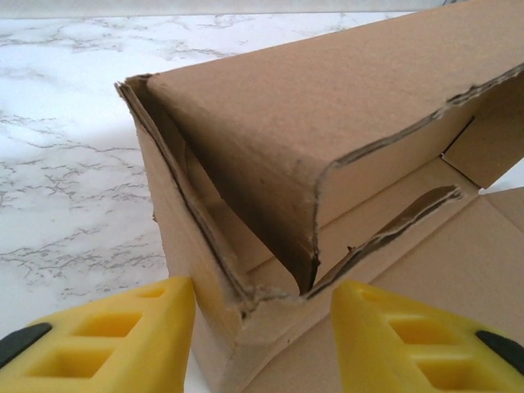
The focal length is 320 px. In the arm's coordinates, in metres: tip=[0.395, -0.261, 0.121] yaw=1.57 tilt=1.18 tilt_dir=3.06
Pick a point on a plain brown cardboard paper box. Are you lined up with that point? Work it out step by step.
Plain brown cardboard paper box: pixel (390, 187)
Spot straight below the gripper: (225, 361)
Gap right in the picture ≈ 0.128 m
Gap up in the picture ≈ 0.138 m
Picture right, in the arm's axes = (cos(yaw), sin(yaw)) = (cos(1.57), sin(1.57)) = (0.001, 1.000)
Picture up, in the arm's axes = (-sin(yaw), cos(yaw)) = (-1.000, 0.001)
Move = gap right × picture right + gap up × picture up = 0.128 × (0.001, 1.000) + 0.138 × (-1.000, 0.001) = (-0.138, 0.128) m
Target = tip + move = (0.395, -0.261) + (-0.138, 0.128) = (0.257, -0.133) m
Length of the move = √((-0.138)² + 0.128²) = 0.188 m
Lined up (within 0.02 m)? 0.188 ≥ 0.02, so no
